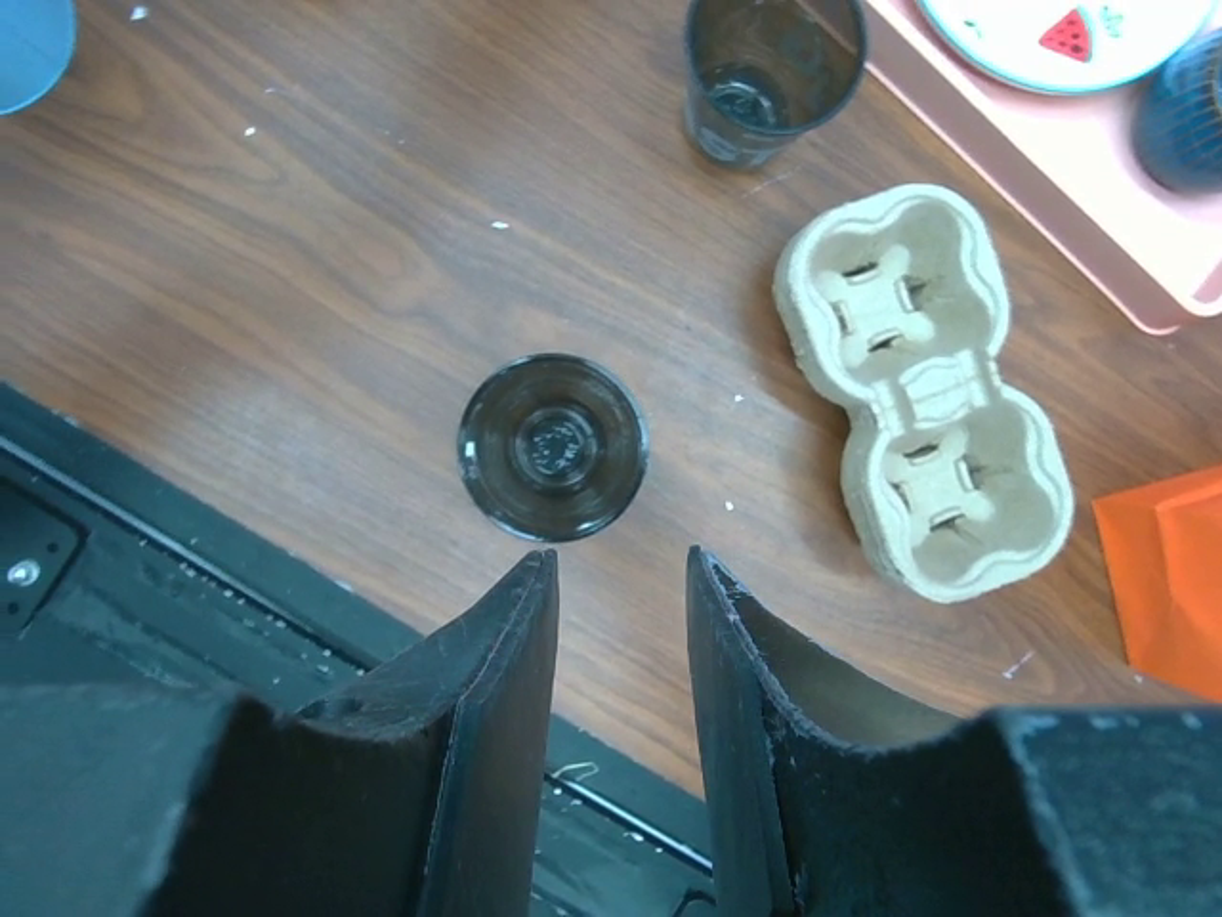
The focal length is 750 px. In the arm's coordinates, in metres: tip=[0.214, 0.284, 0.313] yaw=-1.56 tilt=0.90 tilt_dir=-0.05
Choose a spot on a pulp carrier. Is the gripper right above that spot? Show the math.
Pulp carrier: at (927, 383)
Where the gripper would land: (589, 518)
Gap right in the picture ≈ 0.173 m
Gap up in the picture ≈ 0.069 m
Picture right, in the arm's axes = (cos(yaw), sin(yaw)) = (cos(-1.56), sin(-1.56)) = (0.011, -1.000)
Picture up, in the arm's axes = (-sin(yaw), cos(yaw)) = (1.000, 0.011)
Move = gap right × picture right + gap up × picture up = 0.173 × (0.011, -1.000) + 0.069 × (1.000, 0.011) = (0.071, -0.172) m
New position = tip + move = (0.214, 0.284) + (0.071, -0.172) = (0.285, 0.112) m
Distance to move = √(0.071² + (-0.172)²) = 0.186 m
Lined up (within 0.02 m)? 0.186 ≥ 0.02, so no
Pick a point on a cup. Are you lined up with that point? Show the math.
Cup: at (554, 447)
Where the gripper would land: (589, 518)
Gap right in the picture ≈ -0.019 m
Gap up in the picture ≈ 0.038 m
Picture right, in the arm's axes = (cos(yaw), sin(yaw)) = (cos(-1.56), sin(-1.56)) = (0.011, -1.000)
Picture up, in the arm's axes = (-sin(yaw), cos(yaw)) = (1.000, 0.011)
Move = gap right × picture right + gap up × picture up = -0.019 × (0.011, -1.000) + 0.038 × (1.000, 0.011) = (0.038, 0.019) m
New position = tip + move = (0.214, 0.284) + (0.038, 0.019) = (0.252, 0.303) m
Distance to move = √(0.038² + 0.019²) = 0.042 m
Lined up (within 0.02 m)? 0.042 ≥ 0.02, so no
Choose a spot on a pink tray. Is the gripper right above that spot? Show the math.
Pink tray: at (1089, 201)
Where the gripper would land: (589, 518)
Gap right in the picture ≈ 0.302 m
Gap up in the picture ≈ 0.188 m
Picture right, in the arm's axes = (cos(yaw), sin(yaw)) = (cos(-1.56), sin(-1.56)) = (0.011, -1.000)
Picture up, in the arm's axes = (-sin(yaw), cos(yaw)) = (1.000, 0.011)
Move = gap right × picture right + gap up × picture up = 0.302 × (0.011, -1.000) + 0.188 × (1.000, 0.011) = (0.191, -0.300) m
New position = tip + move = (0.214, 0.284) + (0.191, -0.300) = (0.405, -0.016) m
Distance to move = √(0.191² + (-0.300)²) = 0.356 m
Lined up (within 0.02 m)? 0.356 ≥ 0.02, so no
